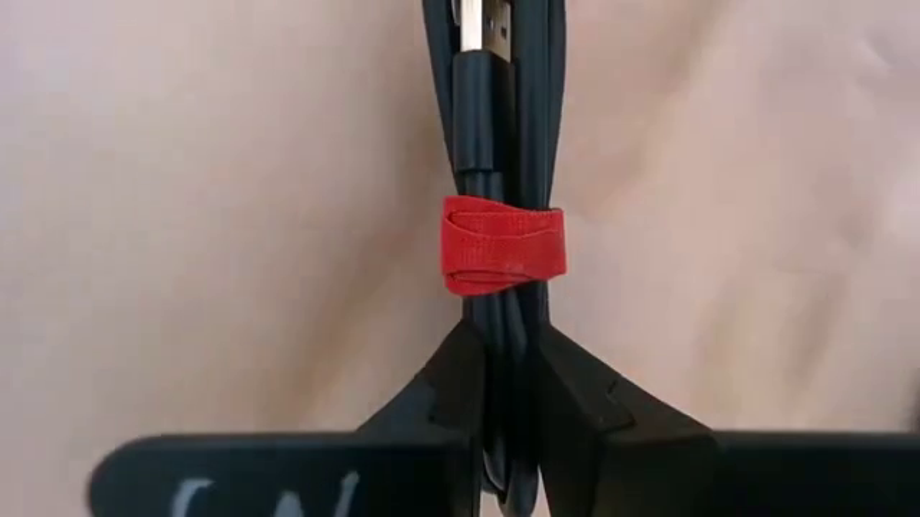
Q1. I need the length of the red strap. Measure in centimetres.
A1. 2.4

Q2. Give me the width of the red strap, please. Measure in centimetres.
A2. 1.6

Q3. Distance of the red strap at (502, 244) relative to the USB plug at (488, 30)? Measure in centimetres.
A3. 4.1

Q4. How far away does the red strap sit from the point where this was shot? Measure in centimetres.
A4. 8.4

